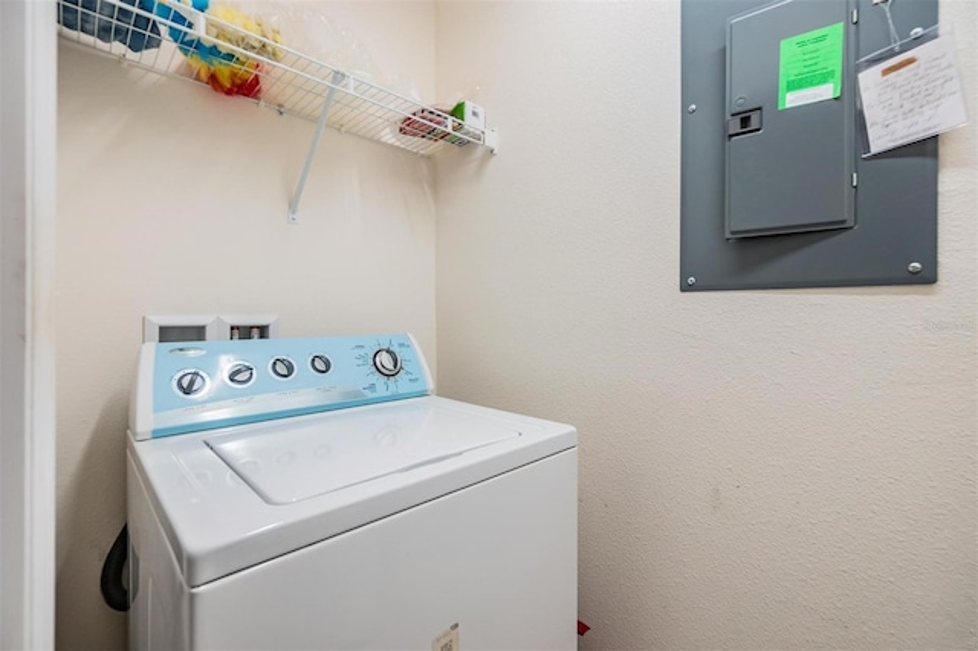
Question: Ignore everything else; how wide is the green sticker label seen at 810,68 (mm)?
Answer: 111 millimeters

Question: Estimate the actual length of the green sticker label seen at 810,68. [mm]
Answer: 163 millimeters

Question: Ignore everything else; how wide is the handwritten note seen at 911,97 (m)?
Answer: 0.135 meters

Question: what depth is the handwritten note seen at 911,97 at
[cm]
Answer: 73.2 centimeters

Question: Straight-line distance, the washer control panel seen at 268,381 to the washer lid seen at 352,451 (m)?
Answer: 0.292 meters

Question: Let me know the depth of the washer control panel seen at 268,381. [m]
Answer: 0.916 meters

